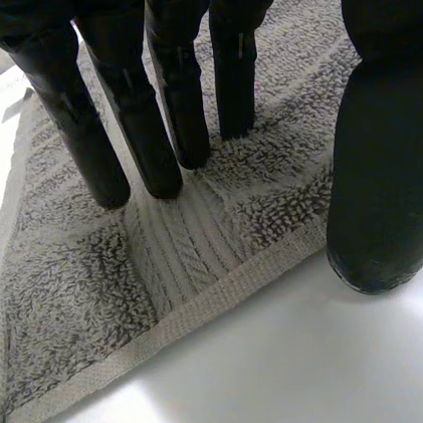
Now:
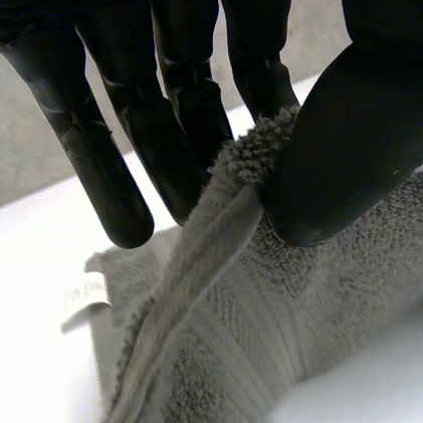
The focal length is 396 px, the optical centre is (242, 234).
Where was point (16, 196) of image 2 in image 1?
out of view
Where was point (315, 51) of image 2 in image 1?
out of view
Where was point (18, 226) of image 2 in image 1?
out of view
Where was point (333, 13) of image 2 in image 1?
out of view
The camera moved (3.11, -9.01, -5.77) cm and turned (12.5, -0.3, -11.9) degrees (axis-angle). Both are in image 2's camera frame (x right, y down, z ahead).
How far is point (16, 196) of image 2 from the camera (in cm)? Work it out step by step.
Same point in image 1: out of view, so can't triangulate
Depth by eye: about 64.3 cm
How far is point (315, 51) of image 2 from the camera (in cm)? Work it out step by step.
Same point in image 1: out of view, so can't triangulate
Depth by eye: about 89.6 cm
